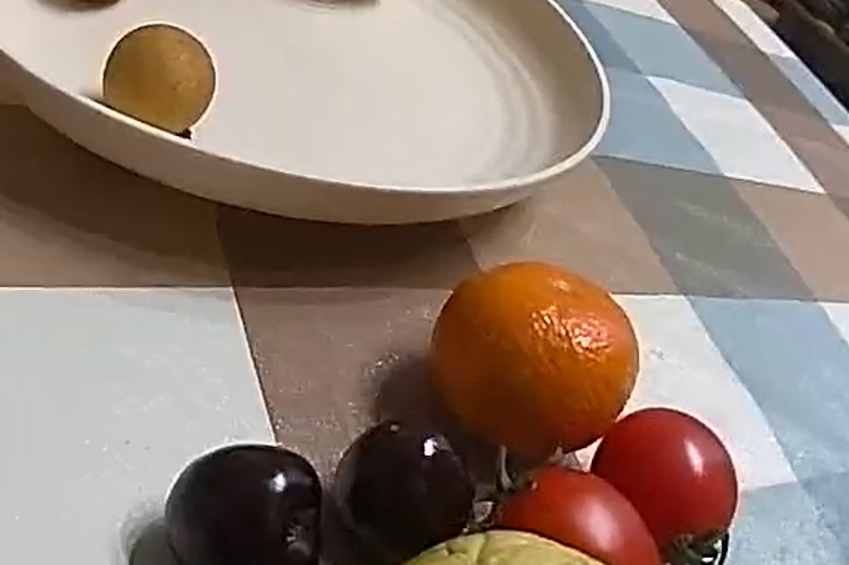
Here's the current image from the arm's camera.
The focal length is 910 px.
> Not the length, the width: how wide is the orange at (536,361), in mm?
Looks like 40 mm.
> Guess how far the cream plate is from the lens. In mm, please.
Its depth is about 274 mm.
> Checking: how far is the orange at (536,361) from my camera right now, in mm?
About 169 mm.
